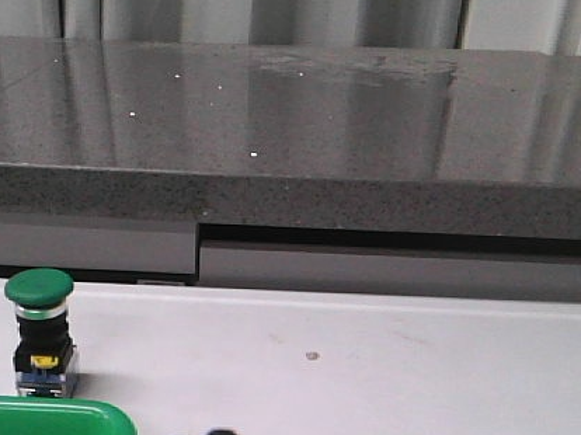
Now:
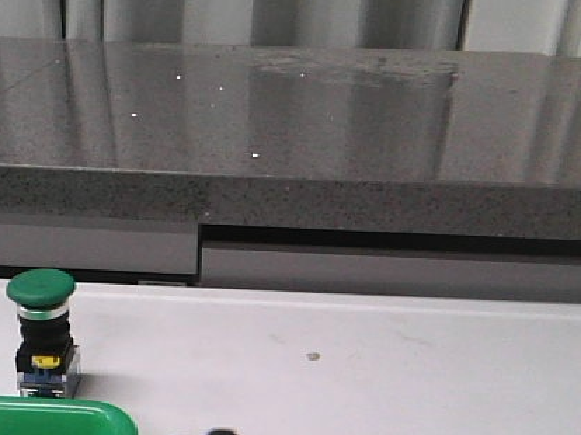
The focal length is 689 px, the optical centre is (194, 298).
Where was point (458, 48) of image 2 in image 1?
[457, 47]
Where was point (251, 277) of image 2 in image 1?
[250, 276]
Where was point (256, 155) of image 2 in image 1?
[254, 154]
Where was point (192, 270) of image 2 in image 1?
[191, 269]
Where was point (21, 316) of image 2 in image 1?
[19, 316]
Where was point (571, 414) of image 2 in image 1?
[571, 413]
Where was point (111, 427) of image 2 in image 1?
[110, 427]
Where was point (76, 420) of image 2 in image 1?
[74, 420]
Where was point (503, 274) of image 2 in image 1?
[502, 273]
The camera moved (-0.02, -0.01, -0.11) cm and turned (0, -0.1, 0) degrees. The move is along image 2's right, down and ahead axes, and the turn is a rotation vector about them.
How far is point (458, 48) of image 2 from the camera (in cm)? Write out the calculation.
Match in image 1: (457, 47)
Lens distortion: small
Without the rotation = (457, 47) rotated by (0, 0.1, 0) degrees = (458, 47)
Disparity in y = 47 - 48 = -1 px, too small to triangulate
Depth by eye ~ 98.0 cm
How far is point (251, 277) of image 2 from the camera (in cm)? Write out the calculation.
Match in image 1: (250, 276)
Lens distortion: small
Without the rotation = (250, 276) rotated by (0, 0.1, 0) degrees = (251, 276)
Disparity in y = 276 - 277 = -1 px, too small to triangulate
Depth by eye ~ 55.8 cm
